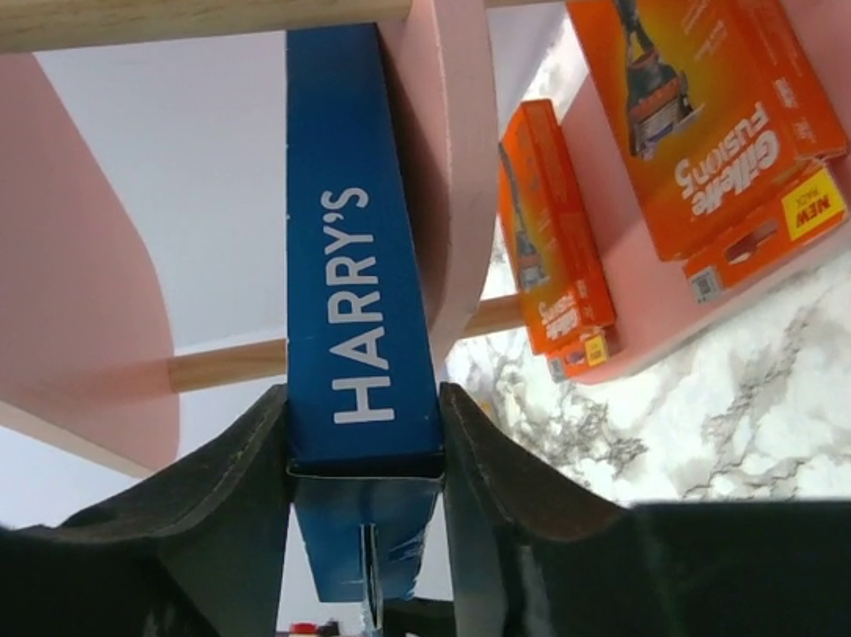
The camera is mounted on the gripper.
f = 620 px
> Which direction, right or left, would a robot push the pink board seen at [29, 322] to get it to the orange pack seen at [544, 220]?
right
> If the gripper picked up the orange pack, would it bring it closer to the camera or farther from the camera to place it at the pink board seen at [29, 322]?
closer
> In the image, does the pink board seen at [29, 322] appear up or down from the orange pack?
down
